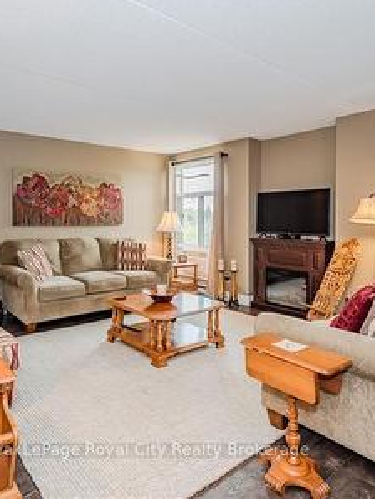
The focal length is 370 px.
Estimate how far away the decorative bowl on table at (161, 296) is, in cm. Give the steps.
Edge pixels: (145, 292), (177, 293)
True span ≈ 29.8 cm
Apparent span = √((177 − 145)² + (293 − 292)²) = 32 px
Depth = focal length × true span ÷ apparent span = 370 × 29.8 ÷ 32 = 344.6 cm
